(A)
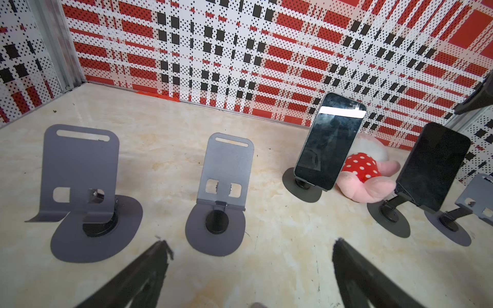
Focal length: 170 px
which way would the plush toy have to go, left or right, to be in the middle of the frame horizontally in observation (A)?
Left.
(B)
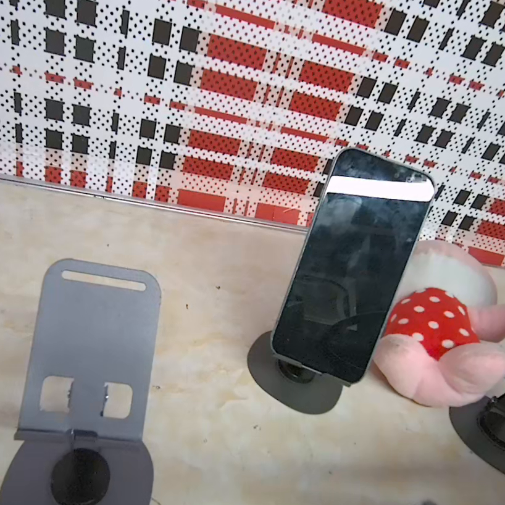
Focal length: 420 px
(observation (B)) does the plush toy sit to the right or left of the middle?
Right.
